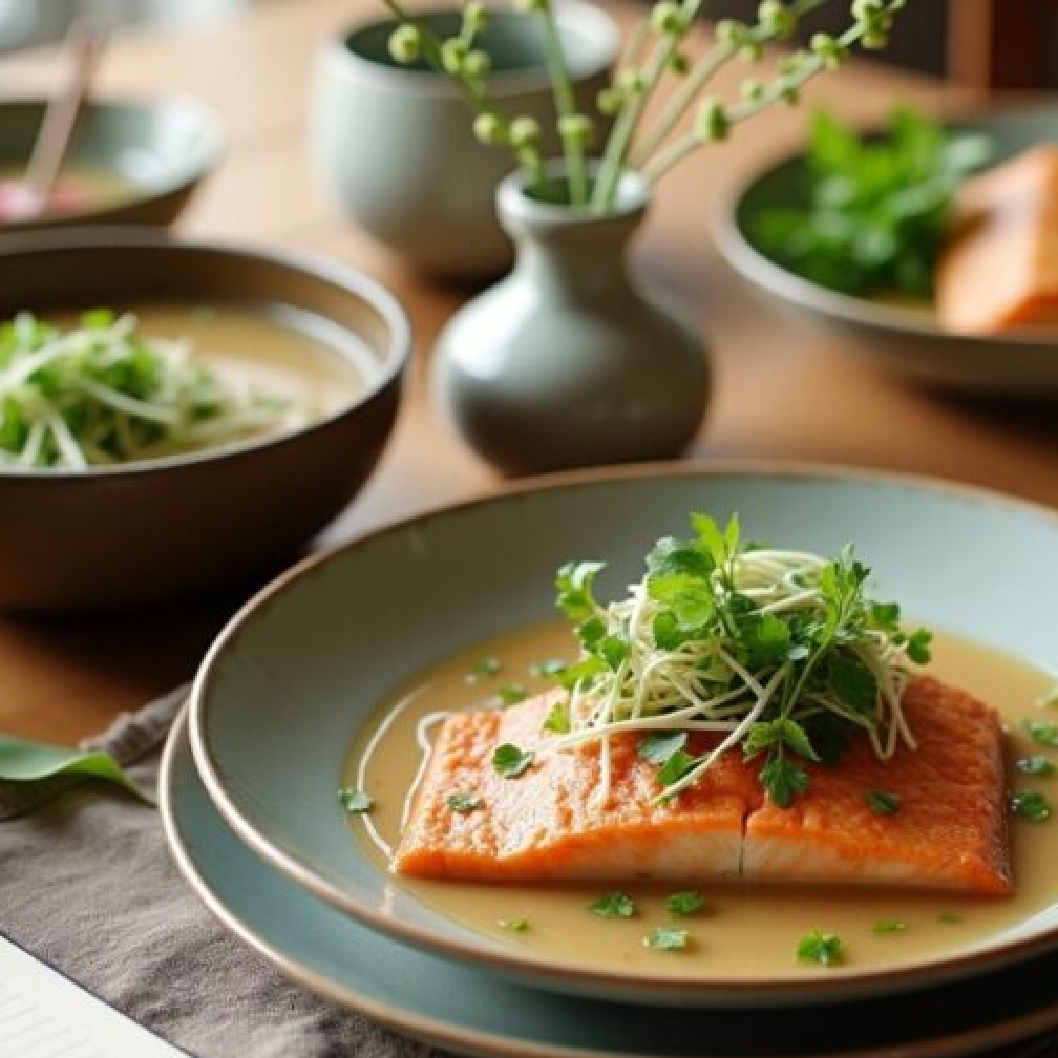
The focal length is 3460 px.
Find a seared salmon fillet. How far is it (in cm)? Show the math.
Pixel: (718, 807)
Endpoints: (408, 811), (1002, 807)
Size in the image = √((1002 - 408)² + (811 - 807)²) = 594 px
Physical size ≈ 14.4 cm
Depth = focal length × physical size / size in the image = 3460 × 14.4 / 594 = 83.9 cm
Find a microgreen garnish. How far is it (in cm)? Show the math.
Pixel: (735, 658)
Endpoints: (580, 649), (924, 662)
Size in the image = √((924 - 580)² + (662 - 649)²) = 344 px
Physical size ≈ 8.6 cm
Depth = focal length × physical size / size in the image = 3460 × 8.6 / 344 = 86.5 cm
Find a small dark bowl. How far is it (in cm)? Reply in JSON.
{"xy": [97, 502], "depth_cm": 95.3}
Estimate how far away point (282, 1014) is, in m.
0.825
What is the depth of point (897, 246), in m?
1.188
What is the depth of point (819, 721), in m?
0.859
